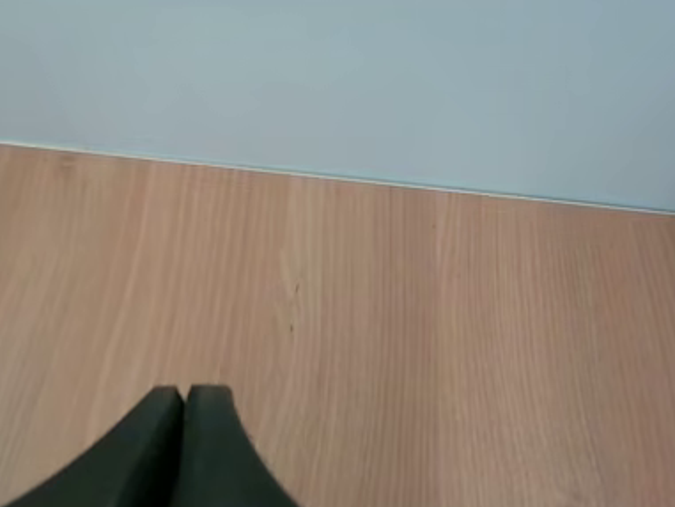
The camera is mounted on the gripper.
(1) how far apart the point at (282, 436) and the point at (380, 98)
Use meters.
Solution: 0.168 m
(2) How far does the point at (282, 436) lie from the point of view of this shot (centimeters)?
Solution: 31.8 cm
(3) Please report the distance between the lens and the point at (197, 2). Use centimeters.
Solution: 29.2 cm
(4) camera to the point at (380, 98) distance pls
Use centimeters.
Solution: 33.8 cm
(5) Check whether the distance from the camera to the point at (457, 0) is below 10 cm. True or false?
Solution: false
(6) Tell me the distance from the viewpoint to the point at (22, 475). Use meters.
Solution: 0.295 m
